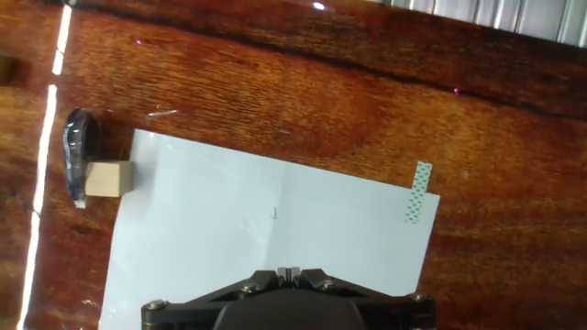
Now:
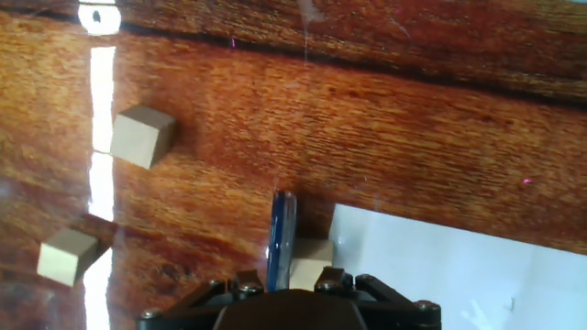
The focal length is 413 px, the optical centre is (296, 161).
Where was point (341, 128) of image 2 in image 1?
[139, 67]
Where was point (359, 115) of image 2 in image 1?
[151, 56]
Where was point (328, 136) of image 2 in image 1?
[129, 73]
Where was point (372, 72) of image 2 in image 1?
[160, 26]
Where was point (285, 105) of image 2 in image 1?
[97, 48]
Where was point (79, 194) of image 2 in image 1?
out of view
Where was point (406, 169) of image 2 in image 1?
[188, 99]
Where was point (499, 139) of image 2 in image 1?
[251, 77]
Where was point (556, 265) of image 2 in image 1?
[303, 179]
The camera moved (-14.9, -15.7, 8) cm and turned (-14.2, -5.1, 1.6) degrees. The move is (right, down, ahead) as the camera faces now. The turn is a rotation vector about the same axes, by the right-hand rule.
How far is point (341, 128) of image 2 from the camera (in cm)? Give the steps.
In image 1: (139, 67)
Lens distortion: small
With the camera's turn undone = (139, 67) rotated by (14.2, 5.1, -1.6) degrees = (164, -40)
Parallax in x = 164 - 341 = -177 px
Pixels from centre = 164 - 296 = -132 px
Depth = (focal length * move right - pixels from centre * move ahead) / parallax = (413 * (-14.9) - (-132) * 8) / (-177) = (-6153.7 - (-1056)) / (-177) = -5097.7 / (-177) = 28.8 cm
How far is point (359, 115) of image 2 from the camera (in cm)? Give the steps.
In image 1: (151, 56)
Lens distortion: small
With the camera's turn undone = (151, 56) rotated by (14.2, 5.1, -1.6) degrees = (175, -54)
Parallax in x = 175 - 359 = -184 px
Pixels from centre = 175 - 296 = -121 px
Depth = (focal length * move right - pixels from centre * move ahead) / parallax = (413 * (-14.9) - (-121) * 8) / (-184) = (-6153.7 - (-968)) / (-184) = -5185.7 / (-184) = 28.2 cm
